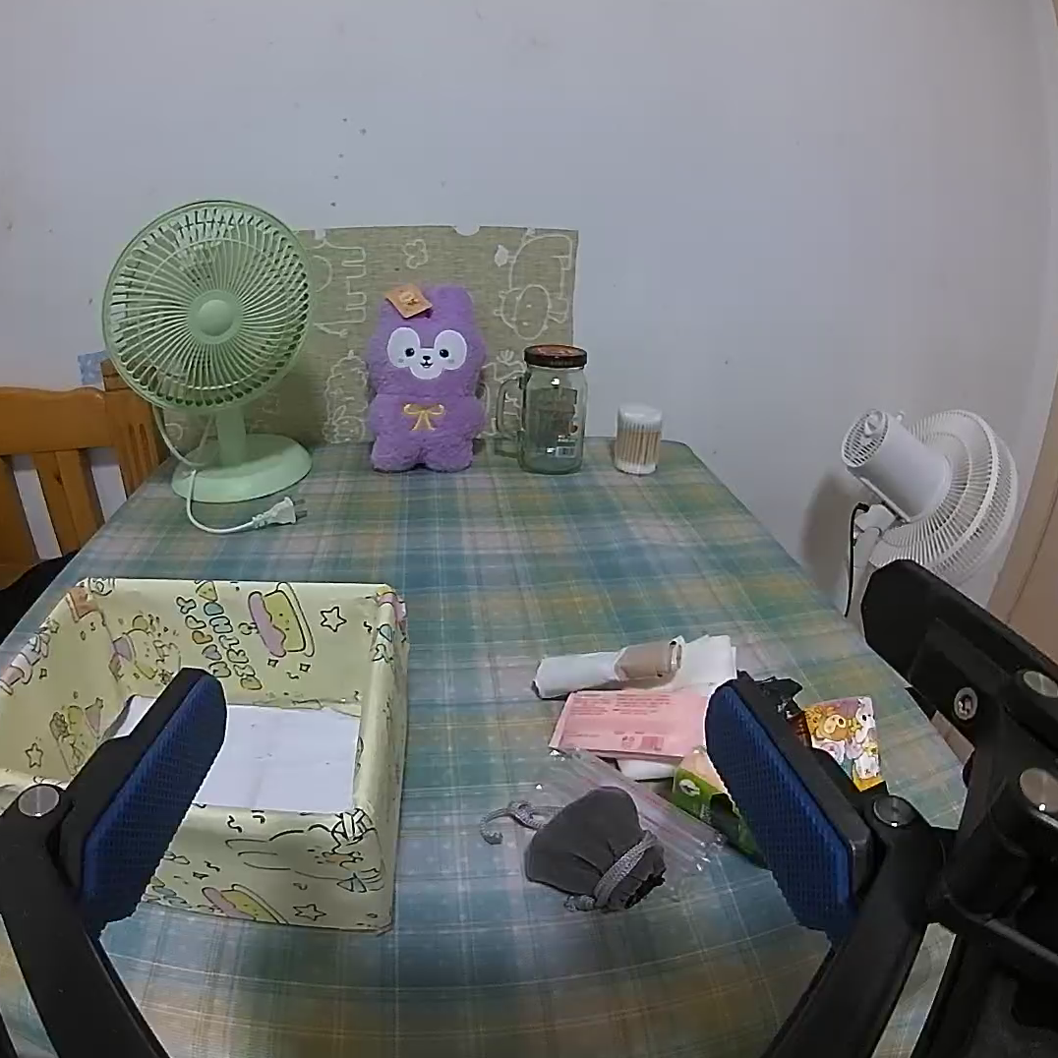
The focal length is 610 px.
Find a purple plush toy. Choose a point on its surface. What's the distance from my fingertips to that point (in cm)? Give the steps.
Where the fingertips would meet: pixel (460, 662), depth ≈ 13.1 cm
Purple plush toy: pixel (425, 360), depth ≈ 67.9 cm
Ahead = object depth - fingertip depth = 67.9 - 13.1 = 54.8 cm
Right of the fingertips ≈ -4.1 cm
Down from the fingertips ≈ -20.0 cm
Straight-line distance = sqrt(ahead^2 + right^2 + down^2) = sqrt(54.8^2 + (-4.1)^2 + (-20.0)^2) = 58.5 cm
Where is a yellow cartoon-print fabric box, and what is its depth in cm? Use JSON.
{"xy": [283, 644], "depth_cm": 32.5}
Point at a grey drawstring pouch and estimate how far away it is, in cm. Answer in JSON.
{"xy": [589, 849], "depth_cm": 23.7}
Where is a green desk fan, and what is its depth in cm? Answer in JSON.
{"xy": [206, 298], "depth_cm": 50.7}
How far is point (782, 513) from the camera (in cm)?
88.8
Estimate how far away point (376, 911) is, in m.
0.21
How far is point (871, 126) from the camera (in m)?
0.62
